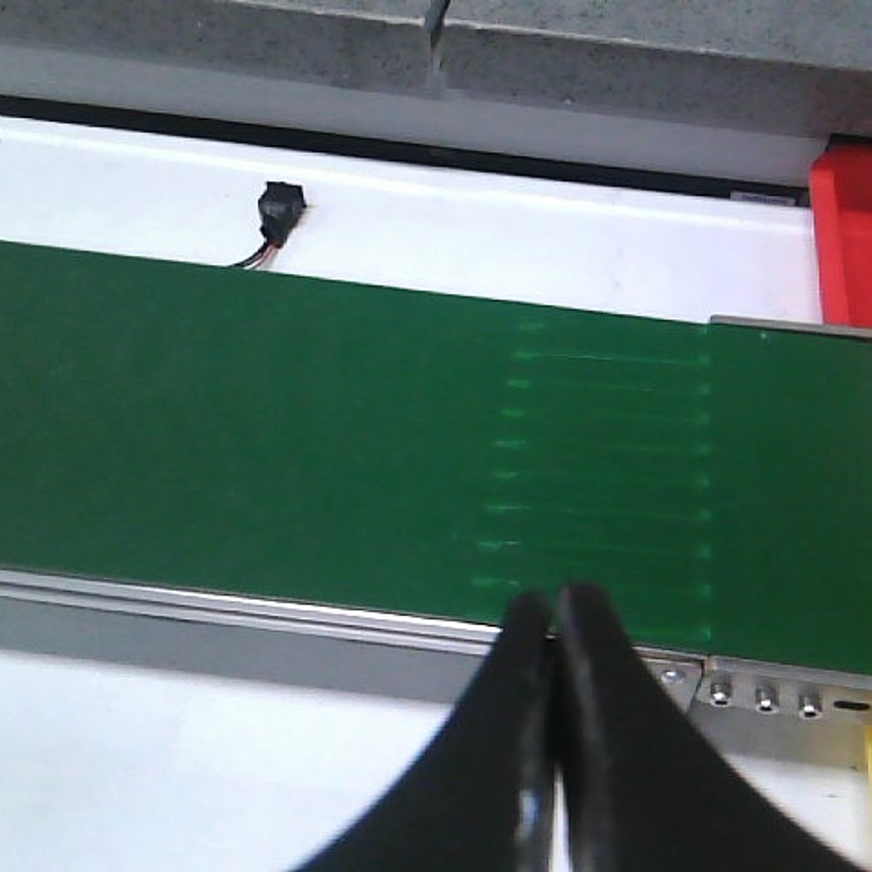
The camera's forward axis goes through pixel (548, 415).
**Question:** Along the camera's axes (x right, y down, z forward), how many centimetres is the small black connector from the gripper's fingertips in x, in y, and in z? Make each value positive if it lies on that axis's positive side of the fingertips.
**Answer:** (-15.1, -15.1, 38.5)

